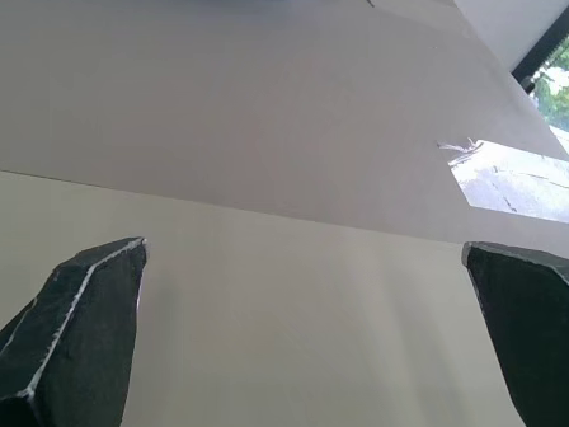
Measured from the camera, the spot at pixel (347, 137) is 25 cm away.
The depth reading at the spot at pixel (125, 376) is 9 cm.
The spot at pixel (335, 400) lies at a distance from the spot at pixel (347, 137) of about 14 cm.
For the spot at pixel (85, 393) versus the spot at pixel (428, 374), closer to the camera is the spot at pixel (85, 393).
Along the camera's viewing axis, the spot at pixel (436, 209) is 24 cm out.
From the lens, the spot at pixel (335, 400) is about 14 cm away.
